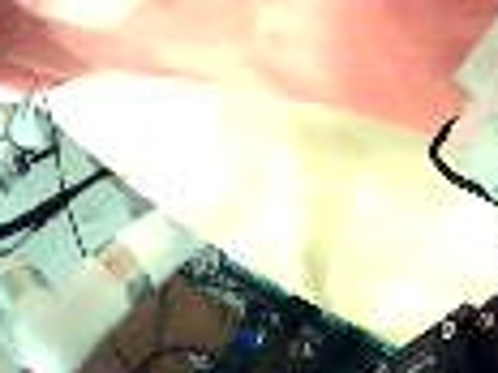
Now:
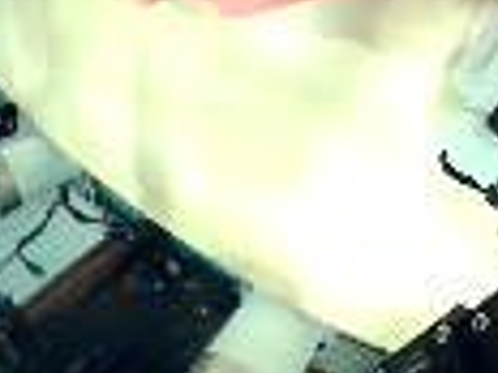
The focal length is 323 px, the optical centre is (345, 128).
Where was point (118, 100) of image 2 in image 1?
[331, 228]
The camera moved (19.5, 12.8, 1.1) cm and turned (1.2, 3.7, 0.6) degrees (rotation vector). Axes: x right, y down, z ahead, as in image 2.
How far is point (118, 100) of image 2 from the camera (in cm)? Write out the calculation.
Same point in image 1: (331, 228)
Lens distortion: too large to triangulate
Estimated depth ≈ 28.1 cm
